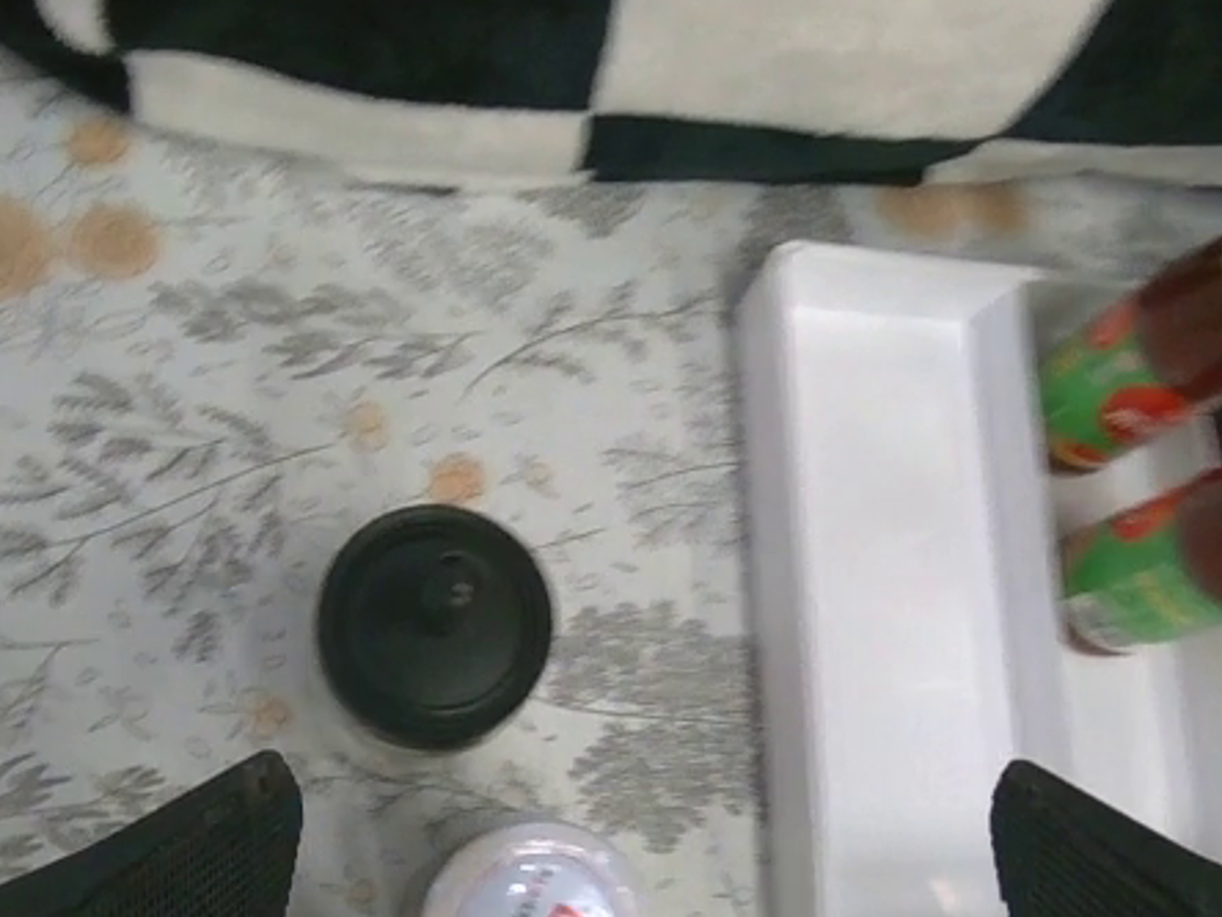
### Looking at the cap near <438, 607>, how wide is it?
roughly 60 mm

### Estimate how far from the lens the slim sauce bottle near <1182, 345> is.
I'd estimate 399 mm.

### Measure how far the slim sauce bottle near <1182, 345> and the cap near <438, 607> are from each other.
About 271 mm, straight-line.

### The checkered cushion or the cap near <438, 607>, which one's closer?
Pretty sure it's the cap.

